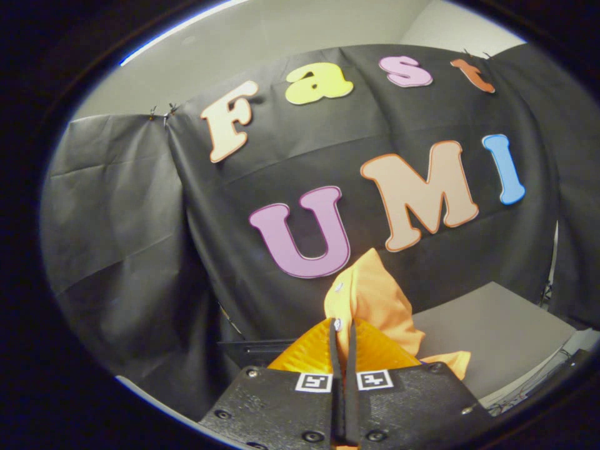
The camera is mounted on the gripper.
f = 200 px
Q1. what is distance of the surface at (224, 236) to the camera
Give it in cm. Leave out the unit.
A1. 54.4

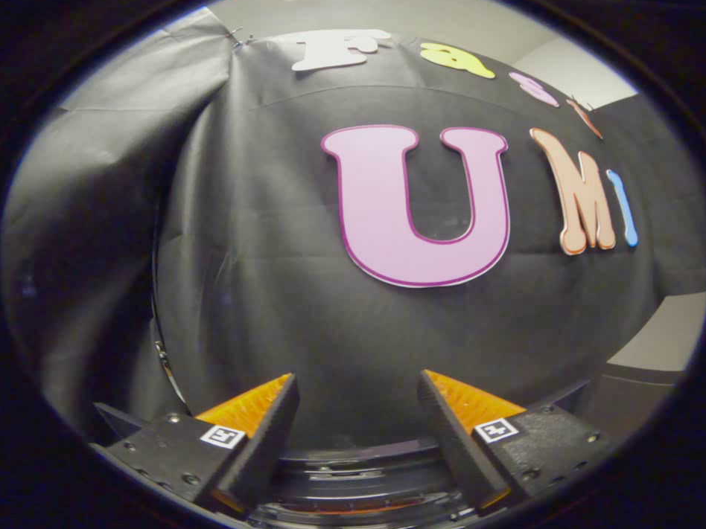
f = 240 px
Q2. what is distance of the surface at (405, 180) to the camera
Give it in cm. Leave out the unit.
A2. 32.3

